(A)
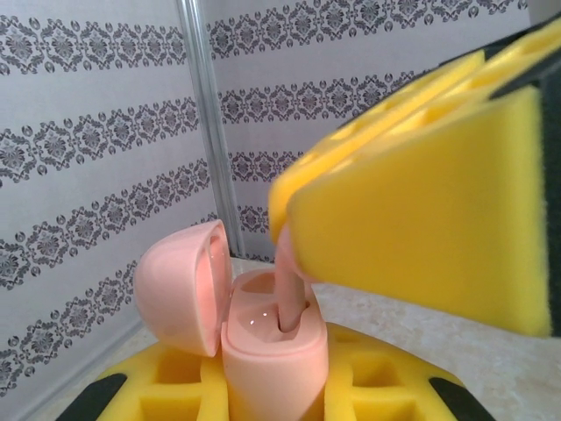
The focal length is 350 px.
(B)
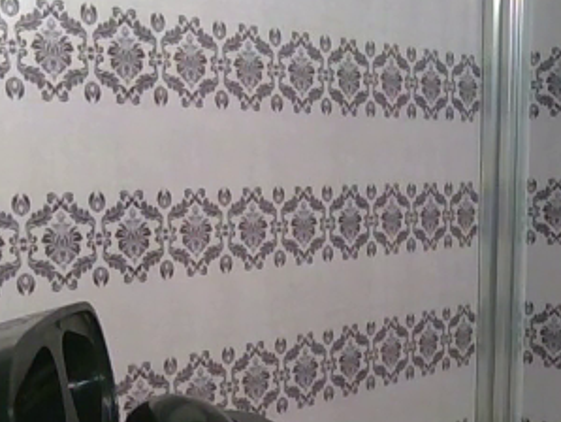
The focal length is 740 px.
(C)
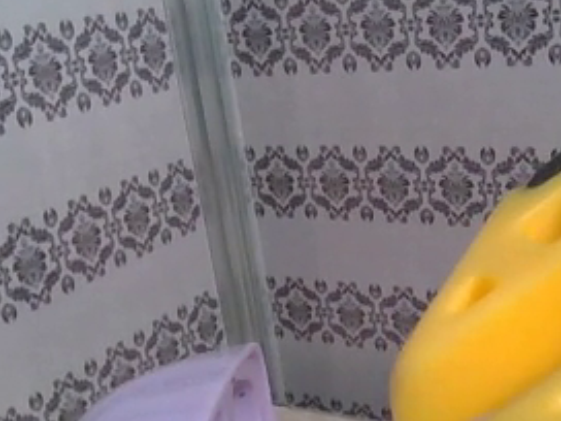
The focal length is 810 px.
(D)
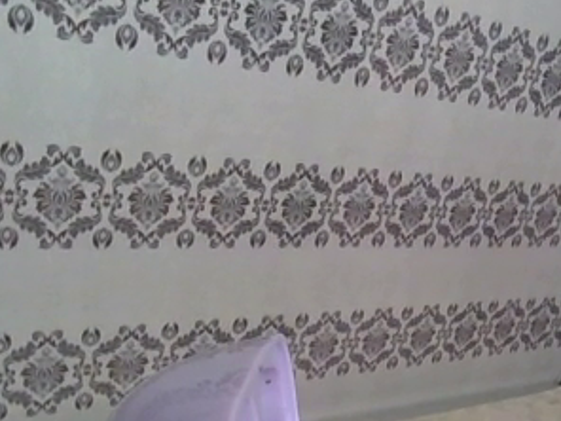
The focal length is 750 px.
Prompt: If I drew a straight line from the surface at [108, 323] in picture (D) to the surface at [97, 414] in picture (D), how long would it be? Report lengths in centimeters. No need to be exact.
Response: about 8 cm

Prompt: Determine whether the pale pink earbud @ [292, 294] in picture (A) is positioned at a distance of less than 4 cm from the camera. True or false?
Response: false

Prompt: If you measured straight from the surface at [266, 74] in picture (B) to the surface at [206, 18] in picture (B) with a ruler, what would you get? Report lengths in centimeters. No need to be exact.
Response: about 7 cm

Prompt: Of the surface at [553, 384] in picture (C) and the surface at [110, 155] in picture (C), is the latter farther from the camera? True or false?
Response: true

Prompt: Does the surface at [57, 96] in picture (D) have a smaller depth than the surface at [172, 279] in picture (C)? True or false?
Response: true

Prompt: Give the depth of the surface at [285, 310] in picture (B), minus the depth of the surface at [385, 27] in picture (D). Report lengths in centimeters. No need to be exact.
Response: 10 cm

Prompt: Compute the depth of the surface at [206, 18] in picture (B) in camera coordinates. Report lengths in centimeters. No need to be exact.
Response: about 61 cm

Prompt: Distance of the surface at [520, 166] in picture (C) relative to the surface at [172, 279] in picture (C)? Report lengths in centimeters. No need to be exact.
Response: about 34 cm

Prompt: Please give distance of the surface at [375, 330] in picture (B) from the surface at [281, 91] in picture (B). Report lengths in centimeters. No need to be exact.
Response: about 26 cm

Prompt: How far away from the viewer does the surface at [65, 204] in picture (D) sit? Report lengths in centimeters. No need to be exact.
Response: about 51 cm

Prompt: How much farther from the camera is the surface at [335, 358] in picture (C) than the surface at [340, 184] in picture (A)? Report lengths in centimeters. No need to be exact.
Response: 76 cm

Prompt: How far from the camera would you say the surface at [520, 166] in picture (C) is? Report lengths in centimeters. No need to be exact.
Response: about 65 cm

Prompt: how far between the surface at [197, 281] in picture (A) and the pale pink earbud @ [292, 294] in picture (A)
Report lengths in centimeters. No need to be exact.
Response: about 2 cm

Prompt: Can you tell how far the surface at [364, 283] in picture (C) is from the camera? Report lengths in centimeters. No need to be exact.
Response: about 77 cm

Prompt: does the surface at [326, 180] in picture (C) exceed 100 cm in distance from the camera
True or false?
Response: false

